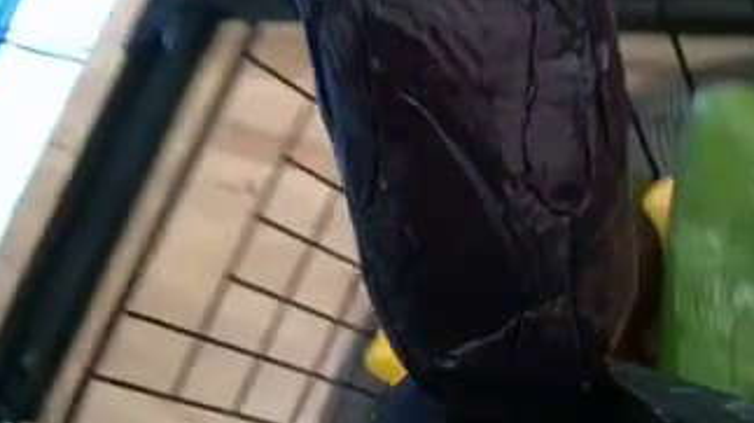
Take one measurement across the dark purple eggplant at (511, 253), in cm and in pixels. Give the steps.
Actual span ~ 3.2 cm
Edge pixels: (363, 272), (636, 238)
Span in pixels = sqrt((636 - 363)**2 + (272 - 238)**2) = 275 px
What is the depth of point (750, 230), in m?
0.20
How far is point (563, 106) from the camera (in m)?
0.08
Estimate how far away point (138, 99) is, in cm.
55.4
